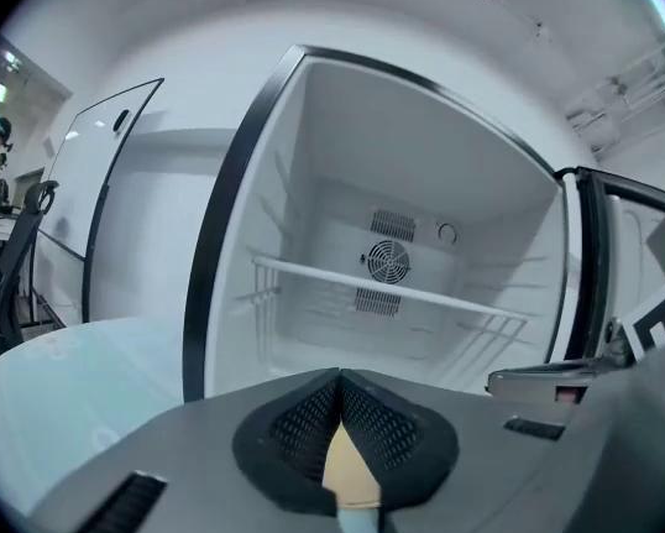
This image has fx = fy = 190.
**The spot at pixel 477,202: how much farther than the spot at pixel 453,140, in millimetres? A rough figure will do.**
92

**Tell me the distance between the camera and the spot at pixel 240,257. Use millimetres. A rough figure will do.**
134

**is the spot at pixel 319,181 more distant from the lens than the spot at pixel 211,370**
Yes.

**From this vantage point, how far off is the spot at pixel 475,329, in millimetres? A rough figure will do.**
274

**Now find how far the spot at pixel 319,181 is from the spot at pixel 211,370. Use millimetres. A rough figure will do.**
320

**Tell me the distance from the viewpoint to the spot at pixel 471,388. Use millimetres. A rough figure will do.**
236

